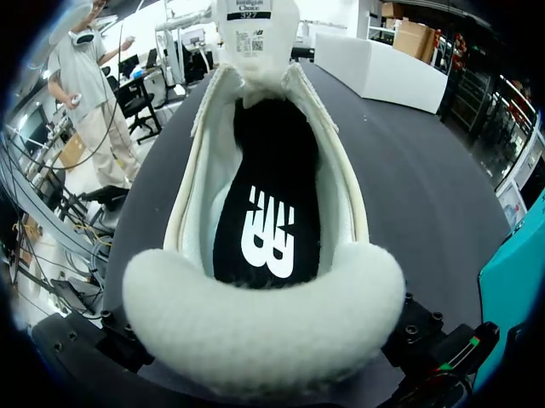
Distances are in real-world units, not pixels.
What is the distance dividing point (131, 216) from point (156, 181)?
5.2 centimetres

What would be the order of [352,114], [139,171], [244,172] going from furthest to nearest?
[352,114]
[139,171]
[244,172]

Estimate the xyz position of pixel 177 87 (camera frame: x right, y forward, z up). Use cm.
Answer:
(-98.8, 140.9, 116.1)

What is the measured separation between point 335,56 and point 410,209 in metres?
0.477

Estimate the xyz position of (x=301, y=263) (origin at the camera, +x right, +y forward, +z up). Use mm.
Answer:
(15, 89, -33)

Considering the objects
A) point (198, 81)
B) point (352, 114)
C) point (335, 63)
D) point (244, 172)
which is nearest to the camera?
point (244, 172)

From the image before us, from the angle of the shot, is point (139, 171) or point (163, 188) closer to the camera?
point (163, 188)

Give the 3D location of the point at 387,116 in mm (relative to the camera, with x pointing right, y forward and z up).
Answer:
(227, 277, 167)

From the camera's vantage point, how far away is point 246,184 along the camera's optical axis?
0.121 meters

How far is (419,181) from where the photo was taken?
17.4 centimetres

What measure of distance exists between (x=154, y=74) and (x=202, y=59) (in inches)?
75.80

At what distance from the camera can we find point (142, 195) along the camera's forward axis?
16.9 cm

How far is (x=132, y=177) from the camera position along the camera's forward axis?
1128 mm

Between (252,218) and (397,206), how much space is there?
14.7 centimetres

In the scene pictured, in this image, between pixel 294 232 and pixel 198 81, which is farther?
pixel 198 81

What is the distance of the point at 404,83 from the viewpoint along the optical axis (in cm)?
27.8

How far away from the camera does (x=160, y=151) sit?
0.710 ft

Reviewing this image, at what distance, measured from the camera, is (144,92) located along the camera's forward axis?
3.877 ft

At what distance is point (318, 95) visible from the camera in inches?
12.31

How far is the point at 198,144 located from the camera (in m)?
0.065

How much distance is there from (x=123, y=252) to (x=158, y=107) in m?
1.916

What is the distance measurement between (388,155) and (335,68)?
1.218 ft

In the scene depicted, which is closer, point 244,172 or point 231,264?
point 231,264
